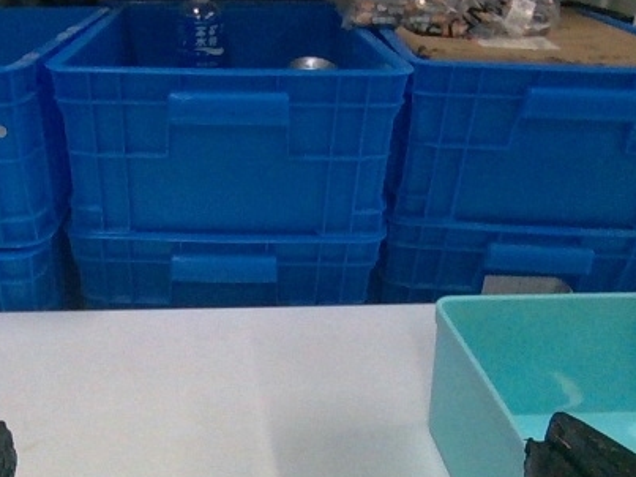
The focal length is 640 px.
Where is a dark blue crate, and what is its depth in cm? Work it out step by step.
Pixel: (527, 144)
Edges: (542, 223), (551, 65)
Size in pixels = √((551 - 542)² + (223 - 65)²) = 158 px
True size ≈ 15.6 cm
Distance from the camera = focal length × true size / size in pixels = 640 × 15.6 / 158 = 63.2 cm
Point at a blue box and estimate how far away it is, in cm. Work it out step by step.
Pixel: (246, 147)
Edges: (65, 119), (392, 119)
Size in pixels = 392 - 65 = 327 px
True size ≈ 28.8 cm
Distance from the camera = focal length × true size / size in pixels = 640 × 28.8 / 327 = 56.4 cm
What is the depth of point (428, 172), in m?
0.629
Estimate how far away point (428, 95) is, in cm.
59.0
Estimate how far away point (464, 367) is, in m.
0.372
